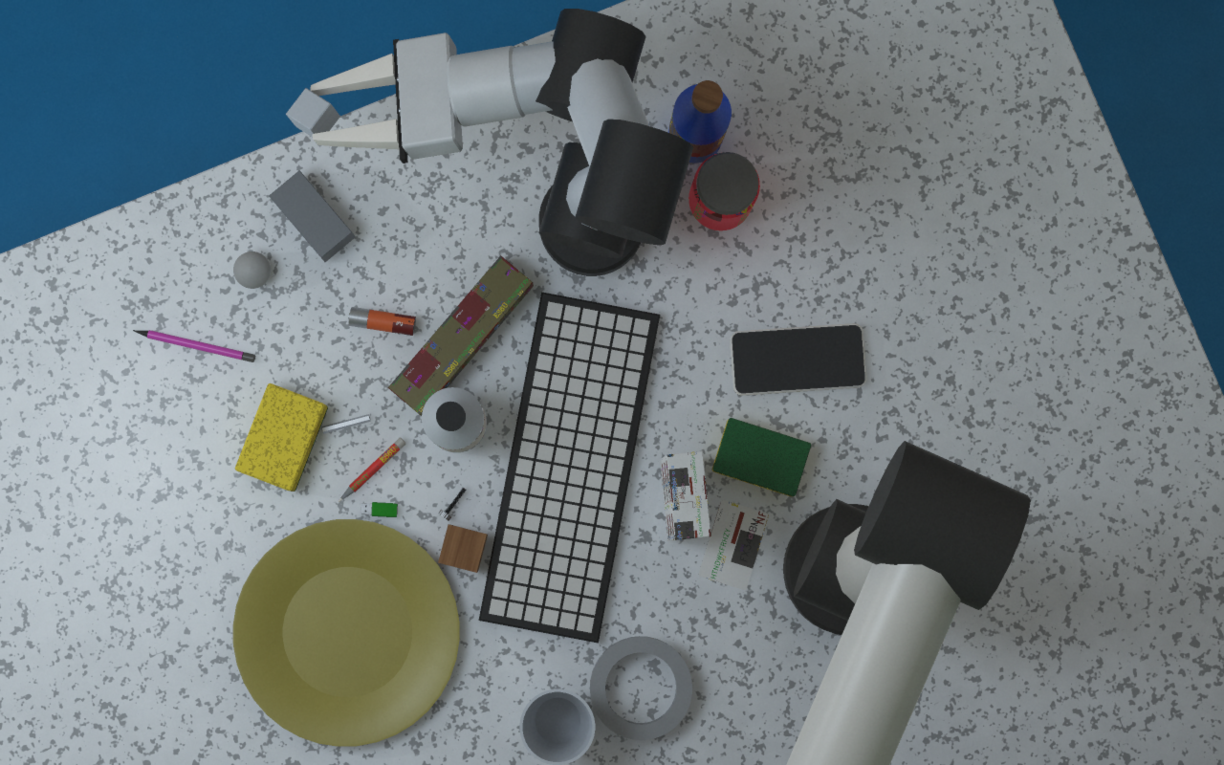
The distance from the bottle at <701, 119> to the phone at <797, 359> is 31 centimeters.
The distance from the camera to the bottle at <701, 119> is 238 centimeters.
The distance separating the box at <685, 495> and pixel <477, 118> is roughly 43 centimeters.
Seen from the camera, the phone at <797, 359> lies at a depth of 255 centimeters.
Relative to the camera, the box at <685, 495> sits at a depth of 237 centimeters.
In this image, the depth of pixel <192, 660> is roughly 252 centimeters.
